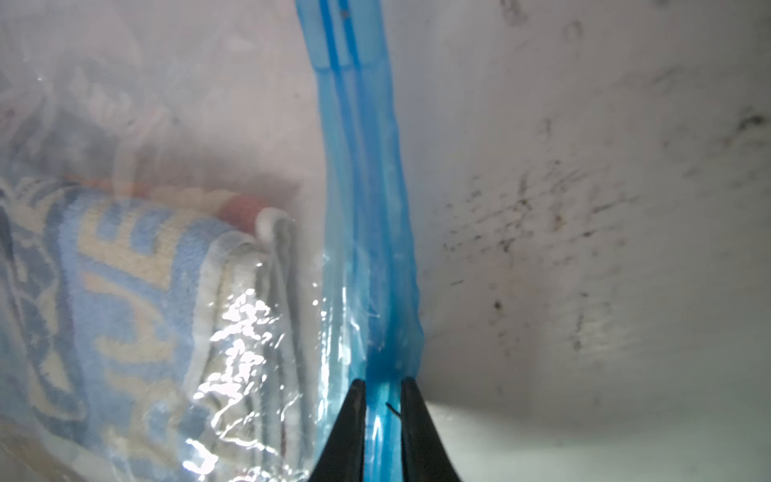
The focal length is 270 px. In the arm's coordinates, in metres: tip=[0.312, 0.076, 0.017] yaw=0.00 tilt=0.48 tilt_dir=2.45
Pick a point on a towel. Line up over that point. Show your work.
Towel: at (148, 323)
Where the gripper would land: (386, 390)
Offset right in the picture ~ -0.085 m
Offset up in the picture ~ 0.019 m
Picture right, in the arm's axes = (cos(yaw), sin(yaw)) = (cos(0.00), sin(0.00)) = (1.000, 0.000)
Picture up, in the arm's axes = (-sin(yaw), cos(yaw)) = (0.000, 1.000)
Move = offset right * picture right + offset up * picture up = -0.085 * (1.000, 0.000) + 0.019 * (0.000, 1.000) = (-0.085, 0.019) m
Target = tip + move = (0.312, 0.076) + (-0.085, 0.019) = (0.227, 0.095) m
Length of the move = sqrt((-0.085)**2 + 0.019**2) = 0.087 m
Already lined up (within 0.02 m)? 0.087 >= 0.02, so no
